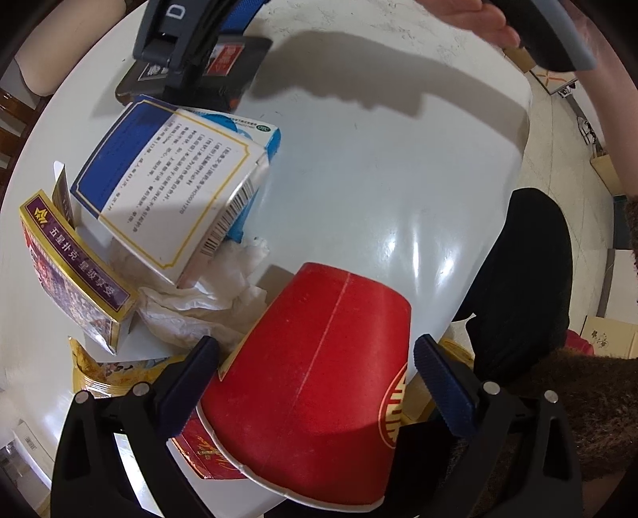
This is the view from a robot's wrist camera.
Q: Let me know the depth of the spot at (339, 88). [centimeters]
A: 10.7
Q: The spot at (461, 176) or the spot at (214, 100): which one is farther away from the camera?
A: spot at (461, 176)
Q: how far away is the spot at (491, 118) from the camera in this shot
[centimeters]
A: 11.7
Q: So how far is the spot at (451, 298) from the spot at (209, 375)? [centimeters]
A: 12.3
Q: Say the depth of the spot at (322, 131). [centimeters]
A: 10.7
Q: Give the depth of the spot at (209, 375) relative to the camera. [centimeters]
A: 8.7
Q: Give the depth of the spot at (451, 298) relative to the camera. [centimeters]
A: 11.7
